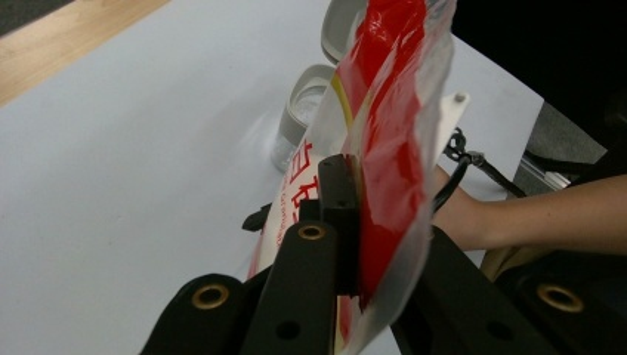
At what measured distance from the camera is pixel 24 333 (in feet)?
0.82

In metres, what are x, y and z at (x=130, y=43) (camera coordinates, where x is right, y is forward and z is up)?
(-0.213, 0.372, 0.157)

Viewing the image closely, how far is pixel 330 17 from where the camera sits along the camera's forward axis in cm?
27.2

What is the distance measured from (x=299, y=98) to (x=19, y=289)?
0.930 feet

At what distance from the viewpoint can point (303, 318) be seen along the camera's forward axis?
0.05 metres

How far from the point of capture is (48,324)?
0.26m

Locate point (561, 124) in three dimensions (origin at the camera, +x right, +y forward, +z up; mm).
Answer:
(1078, 1386, 230)

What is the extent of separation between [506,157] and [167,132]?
0.44 metres

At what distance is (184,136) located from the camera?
345 mm

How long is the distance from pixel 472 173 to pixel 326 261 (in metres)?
0.41

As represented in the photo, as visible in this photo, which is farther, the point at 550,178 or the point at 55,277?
the point at 550,178

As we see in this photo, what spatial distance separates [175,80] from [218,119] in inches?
2.70

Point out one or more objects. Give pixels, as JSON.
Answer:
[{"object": "pouch", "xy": [392, 148]}]

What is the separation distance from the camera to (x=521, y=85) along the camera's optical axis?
19.87 inches

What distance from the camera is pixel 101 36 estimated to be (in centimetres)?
38.5

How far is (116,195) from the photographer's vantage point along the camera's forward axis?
306 mm

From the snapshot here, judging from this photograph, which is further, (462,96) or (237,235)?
(237,235)

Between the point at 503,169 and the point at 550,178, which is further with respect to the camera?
the point at 550,178
